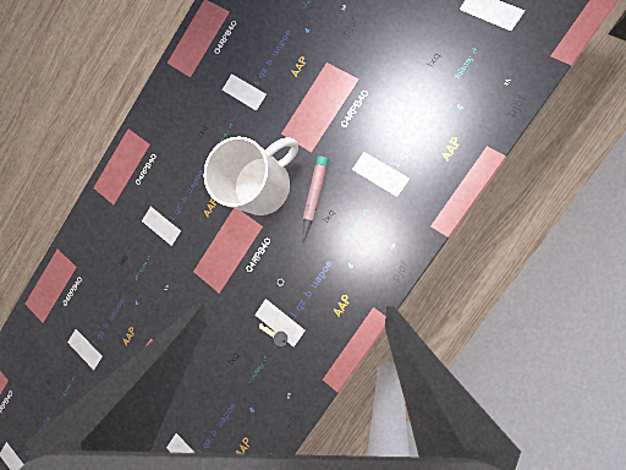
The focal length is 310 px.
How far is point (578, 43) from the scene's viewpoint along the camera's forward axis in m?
0.360

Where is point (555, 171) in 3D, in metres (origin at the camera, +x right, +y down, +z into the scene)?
(0.843, -0.219, 1.074)

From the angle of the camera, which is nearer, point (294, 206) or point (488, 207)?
point (294, 206)

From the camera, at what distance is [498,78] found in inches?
14.93

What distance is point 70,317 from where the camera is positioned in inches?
20.38

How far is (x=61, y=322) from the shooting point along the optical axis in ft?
1.711

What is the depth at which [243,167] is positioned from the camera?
451mm

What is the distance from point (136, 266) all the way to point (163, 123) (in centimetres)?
23.3

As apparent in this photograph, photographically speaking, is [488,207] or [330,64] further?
[488,207]

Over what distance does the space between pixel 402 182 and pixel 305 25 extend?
10.78 inches

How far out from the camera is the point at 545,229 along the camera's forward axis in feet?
3.509

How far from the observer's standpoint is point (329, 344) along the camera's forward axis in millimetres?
407

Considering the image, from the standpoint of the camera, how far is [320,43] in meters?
0.441

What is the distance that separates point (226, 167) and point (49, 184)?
180.0 centimetres

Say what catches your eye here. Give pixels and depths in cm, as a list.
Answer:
- marker (313,195): 41.1 cm
- key (276,335): 42.3 cm
- mug (246,174): 45.1 cm

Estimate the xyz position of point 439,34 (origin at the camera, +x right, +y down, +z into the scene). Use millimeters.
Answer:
(164, -259, 400)

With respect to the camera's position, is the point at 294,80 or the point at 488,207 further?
the point at 488,207

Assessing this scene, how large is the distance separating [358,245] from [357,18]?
314mm
